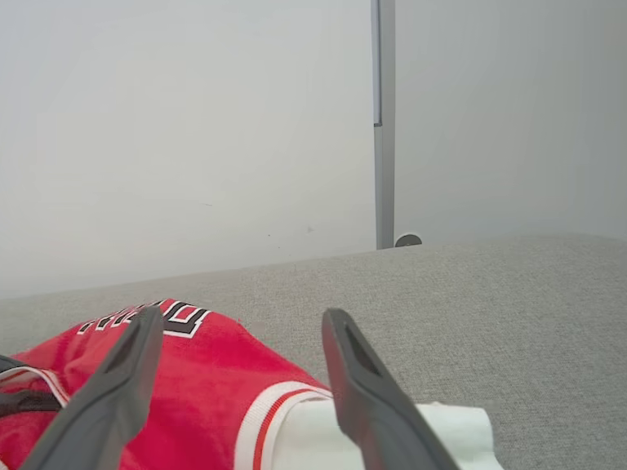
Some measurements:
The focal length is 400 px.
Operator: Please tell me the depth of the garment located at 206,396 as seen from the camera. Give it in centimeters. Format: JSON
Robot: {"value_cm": 18.5}
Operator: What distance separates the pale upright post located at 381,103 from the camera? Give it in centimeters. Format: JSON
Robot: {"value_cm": 57.3}
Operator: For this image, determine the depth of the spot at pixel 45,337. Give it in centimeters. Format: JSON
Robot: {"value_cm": 32.2}
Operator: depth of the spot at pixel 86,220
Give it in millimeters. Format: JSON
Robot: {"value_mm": 560}
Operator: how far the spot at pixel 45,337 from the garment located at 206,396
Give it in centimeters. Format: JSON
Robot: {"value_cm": 23.3}
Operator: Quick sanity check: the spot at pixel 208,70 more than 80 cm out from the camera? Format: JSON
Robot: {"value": false}
